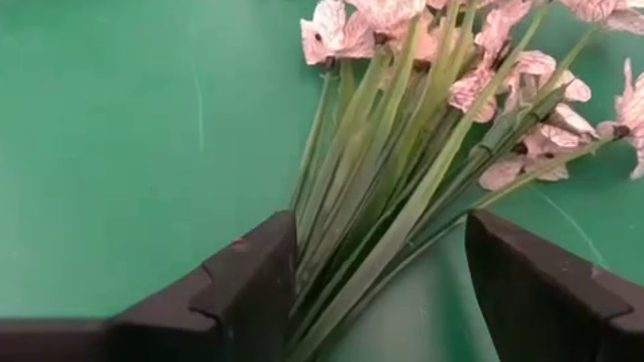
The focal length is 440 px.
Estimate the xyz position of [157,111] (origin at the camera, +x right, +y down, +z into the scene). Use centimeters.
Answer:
(-5.7, -2.4, 15.2)

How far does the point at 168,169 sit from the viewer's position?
143 millimetres

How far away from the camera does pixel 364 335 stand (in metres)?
0.115

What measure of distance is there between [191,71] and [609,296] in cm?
14.5

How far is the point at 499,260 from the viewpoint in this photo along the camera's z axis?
0.293 ft

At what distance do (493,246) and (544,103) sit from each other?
6.3 cm

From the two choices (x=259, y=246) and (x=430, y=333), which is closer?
(x=259, y=246)

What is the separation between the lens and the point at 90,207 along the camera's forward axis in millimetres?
138

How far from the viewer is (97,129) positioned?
0.489 feet

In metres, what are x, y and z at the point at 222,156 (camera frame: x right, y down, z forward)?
(-0.033, -0.008, 0.144)

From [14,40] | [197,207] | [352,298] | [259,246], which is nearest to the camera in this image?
[259,246]

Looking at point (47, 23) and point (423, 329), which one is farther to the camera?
point (47, 23)

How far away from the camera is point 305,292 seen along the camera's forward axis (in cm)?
11.4

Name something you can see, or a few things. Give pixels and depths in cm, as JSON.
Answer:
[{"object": "outer stems", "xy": [309, 252], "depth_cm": 11.8}]

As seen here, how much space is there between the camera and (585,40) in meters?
0.151

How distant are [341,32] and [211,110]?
0.053m

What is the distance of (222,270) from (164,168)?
0.260 ft

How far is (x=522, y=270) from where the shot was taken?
8.0 centimetres
